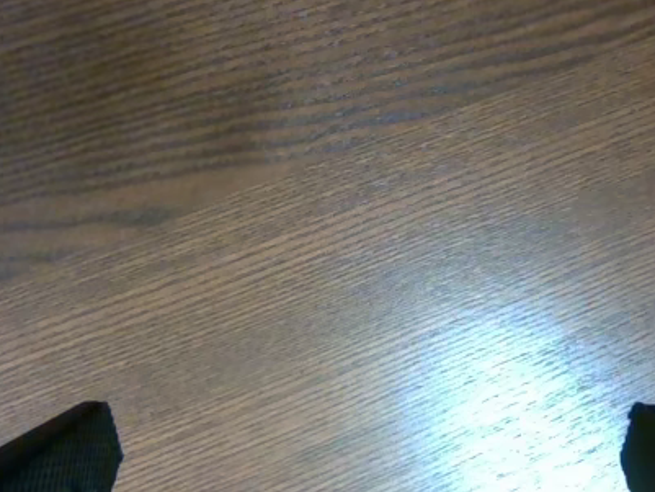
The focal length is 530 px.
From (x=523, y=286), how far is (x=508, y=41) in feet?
0.304

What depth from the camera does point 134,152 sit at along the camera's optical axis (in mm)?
179

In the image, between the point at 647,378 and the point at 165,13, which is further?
the point at 647,378

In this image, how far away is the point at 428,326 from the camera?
19.8 centimetres

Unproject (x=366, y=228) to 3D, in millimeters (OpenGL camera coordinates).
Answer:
(15, 7, -192)

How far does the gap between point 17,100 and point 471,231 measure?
0.524 ft

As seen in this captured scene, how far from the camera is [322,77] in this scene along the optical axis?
18.4 centimetres

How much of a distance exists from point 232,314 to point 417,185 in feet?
0.264

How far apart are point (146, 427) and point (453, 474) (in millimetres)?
117

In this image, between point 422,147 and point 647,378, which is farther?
point 647,378

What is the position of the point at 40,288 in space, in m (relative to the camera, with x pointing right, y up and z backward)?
(-0.094, -0.014, -0.181)

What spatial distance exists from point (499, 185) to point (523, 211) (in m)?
0.014

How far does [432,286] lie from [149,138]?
0.368 ft

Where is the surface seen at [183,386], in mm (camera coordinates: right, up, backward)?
(-50, -49, -190)

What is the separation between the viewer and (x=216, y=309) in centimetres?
18.8

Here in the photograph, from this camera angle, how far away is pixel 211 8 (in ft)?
0.582

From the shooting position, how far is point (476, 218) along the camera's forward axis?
19.6cm

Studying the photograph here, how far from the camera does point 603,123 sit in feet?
0.651

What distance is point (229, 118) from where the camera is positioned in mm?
182

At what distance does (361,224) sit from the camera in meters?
0.191
